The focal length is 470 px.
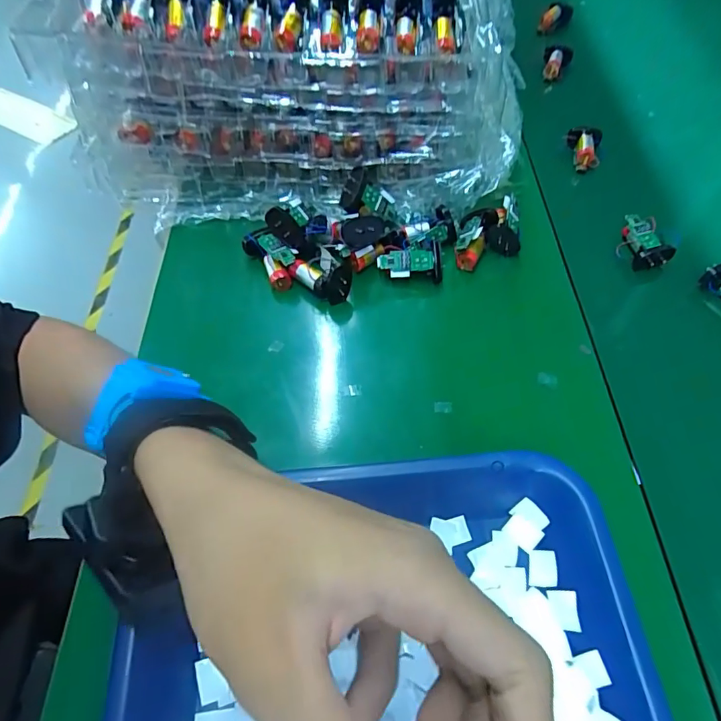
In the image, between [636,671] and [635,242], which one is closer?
[636,671]

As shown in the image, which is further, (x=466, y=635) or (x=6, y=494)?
(x=6, y=494)

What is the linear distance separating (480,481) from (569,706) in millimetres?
118

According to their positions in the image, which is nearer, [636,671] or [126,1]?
[636,671]

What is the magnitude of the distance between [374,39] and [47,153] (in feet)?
7.583

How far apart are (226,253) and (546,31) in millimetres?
542

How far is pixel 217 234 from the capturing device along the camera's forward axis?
42.4 centimetres

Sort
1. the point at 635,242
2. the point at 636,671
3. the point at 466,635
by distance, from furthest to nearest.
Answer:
the point at 635,242 > the point at 636,671 > the point at 466,635

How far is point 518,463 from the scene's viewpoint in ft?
0.860

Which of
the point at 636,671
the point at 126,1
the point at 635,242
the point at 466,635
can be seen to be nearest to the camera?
the point at 466,635

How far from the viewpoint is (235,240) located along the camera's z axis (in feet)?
1.376

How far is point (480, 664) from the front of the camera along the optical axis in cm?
11.9

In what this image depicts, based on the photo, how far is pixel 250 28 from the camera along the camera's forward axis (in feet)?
1.152

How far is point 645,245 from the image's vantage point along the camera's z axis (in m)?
0.394

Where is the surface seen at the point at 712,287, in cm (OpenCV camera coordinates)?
(28.9, -5.9, 37.5)

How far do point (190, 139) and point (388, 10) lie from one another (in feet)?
0.612

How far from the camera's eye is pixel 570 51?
0.579m

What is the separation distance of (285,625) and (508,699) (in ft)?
0.207

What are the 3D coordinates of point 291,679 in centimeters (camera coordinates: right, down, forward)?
(-1.8, 8.3, 11.7)

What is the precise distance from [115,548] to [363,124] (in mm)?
331

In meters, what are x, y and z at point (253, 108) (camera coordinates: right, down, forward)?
(-0.078, -0.184, 0.368)

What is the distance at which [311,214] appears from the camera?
15.94 inches

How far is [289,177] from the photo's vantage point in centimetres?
41.0
